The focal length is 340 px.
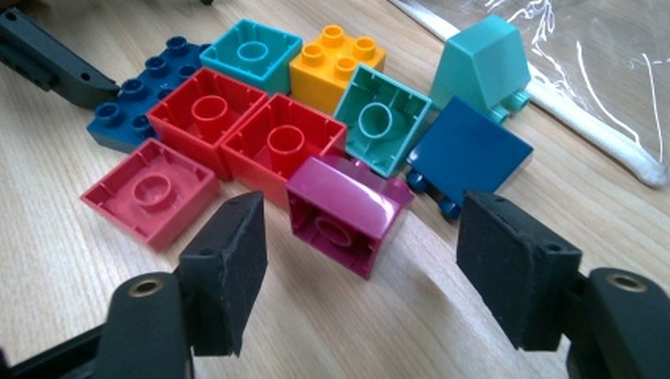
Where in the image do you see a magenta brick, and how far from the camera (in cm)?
(348, 209), 9.5 cm

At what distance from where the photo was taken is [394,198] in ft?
0.323

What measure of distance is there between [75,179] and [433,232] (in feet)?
0.455

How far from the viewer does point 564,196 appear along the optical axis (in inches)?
5.34

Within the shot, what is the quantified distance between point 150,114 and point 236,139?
0.032 m

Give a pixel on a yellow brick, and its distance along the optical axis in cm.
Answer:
(335, 60), 14.0 cm

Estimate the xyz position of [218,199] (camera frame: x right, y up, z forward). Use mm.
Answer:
(-44, -4, 130)

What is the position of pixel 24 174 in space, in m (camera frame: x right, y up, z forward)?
(-0.121, 0.006, 0.133)

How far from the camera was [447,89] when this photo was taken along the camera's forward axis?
15.3 centimetres

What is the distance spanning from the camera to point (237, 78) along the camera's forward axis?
5.42 inches

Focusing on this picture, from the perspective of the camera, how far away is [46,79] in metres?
0.132

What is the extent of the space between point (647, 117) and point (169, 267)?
0.216 m

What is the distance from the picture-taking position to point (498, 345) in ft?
0.345

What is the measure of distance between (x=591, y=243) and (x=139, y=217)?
0.160 metres

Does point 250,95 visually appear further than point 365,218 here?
Yes

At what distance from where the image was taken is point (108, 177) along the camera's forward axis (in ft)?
0.380

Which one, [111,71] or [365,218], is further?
[111,71]

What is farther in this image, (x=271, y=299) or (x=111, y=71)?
(x=111, y=71)

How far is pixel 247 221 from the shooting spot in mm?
76
